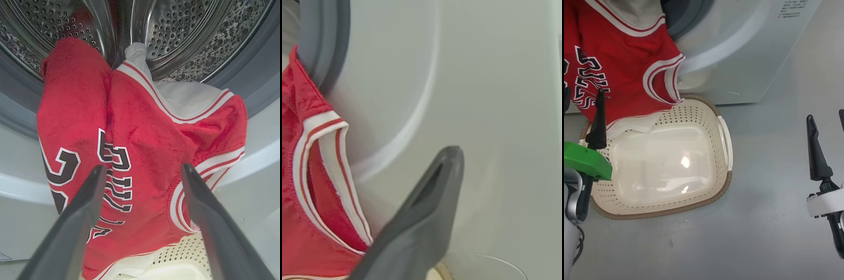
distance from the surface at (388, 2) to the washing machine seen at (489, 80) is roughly 0.074 metres
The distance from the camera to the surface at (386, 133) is 0.297 metres.
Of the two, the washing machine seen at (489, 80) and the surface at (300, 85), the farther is the surface at (300, 85).
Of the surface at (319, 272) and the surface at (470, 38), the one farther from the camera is the surface at (319, 272).
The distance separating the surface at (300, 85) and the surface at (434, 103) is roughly 0.096 metres.
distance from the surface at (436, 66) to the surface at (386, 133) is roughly 0.091 metres
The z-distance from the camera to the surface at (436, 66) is 0.222 metres.
